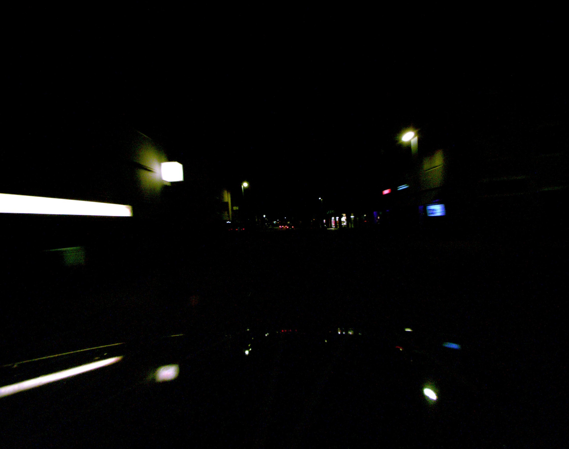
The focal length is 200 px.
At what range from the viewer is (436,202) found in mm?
12207

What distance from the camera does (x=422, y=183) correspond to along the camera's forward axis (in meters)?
13.0

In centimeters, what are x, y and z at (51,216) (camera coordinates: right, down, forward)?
(-566, -24, 484)

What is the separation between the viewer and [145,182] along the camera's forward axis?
8.16 m

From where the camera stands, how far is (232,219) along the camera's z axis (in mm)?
22796

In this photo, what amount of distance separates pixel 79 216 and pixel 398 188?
58.8 feet

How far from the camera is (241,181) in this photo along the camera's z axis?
101 feet

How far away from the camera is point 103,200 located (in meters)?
6.30

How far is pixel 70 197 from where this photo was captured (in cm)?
210

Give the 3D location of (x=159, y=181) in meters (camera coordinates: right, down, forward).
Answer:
(-5.73, -2.07, 9.09)

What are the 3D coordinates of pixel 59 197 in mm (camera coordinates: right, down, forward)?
(-2275, -292, 2007)

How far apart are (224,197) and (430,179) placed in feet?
54.7

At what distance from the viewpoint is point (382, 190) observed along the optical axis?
738 inches

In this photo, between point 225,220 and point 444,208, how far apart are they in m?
17.0

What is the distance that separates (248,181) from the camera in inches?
1830
